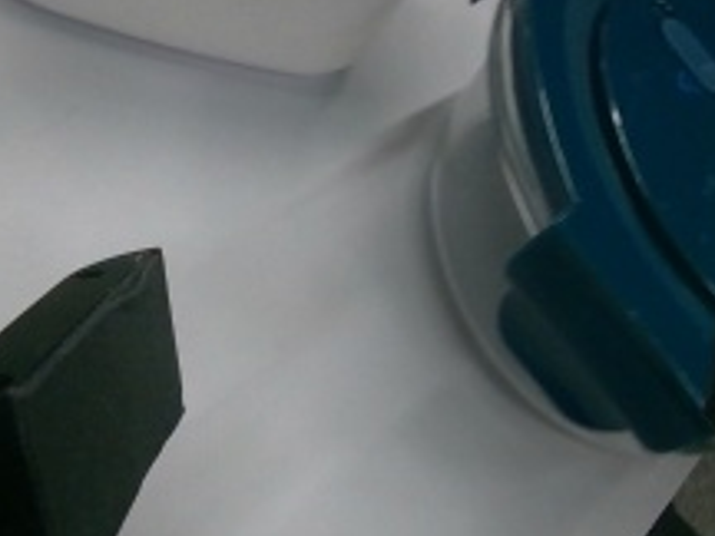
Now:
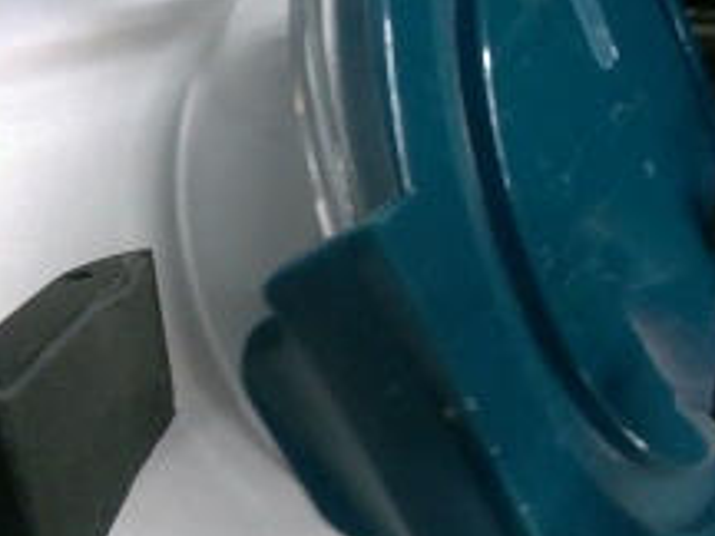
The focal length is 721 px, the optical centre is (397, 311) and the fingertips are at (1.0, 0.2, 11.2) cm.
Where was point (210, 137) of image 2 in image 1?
[450, 197]
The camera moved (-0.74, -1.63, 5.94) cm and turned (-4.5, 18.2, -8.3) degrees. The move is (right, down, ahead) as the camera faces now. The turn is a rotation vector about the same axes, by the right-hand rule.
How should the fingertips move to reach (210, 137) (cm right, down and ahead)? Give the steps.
Same point in image 1: (450, 197)
Lens distortion: small
Without the rotation = (450, 197) rotated by (4.5, -18.2, 8.3) degrees = (238, 126)
Parallax in x = 238 - 210 = 28 px
Pixels from centre = 238 - 397 = -159 px
Depth = (focal length × move right - pixels from centre × move ahead) / parallax = (721 × (-0.74) - (-159) × 5.94) / 28 = (-533.54 - (-944.46)) / 28 = 410.92 / 28 = 14.7 cm
Right of the camera = (x - centre x) × depth / focal length = (210 - 397) × 14.7 / 721 = -3.8 cm
Down from the camera = (y - centre y) × depth / focal length = (137 - 311) × 14.7 / 721 = -3.5 cm
Offset = (right, down, depth) - fingertips = (-3.8, -3.5, 14.7) - (1.0, 0.2, 11.2) = (-4.8, -3.7, 3.5) cm
Would closing now pinch that exact spot? no
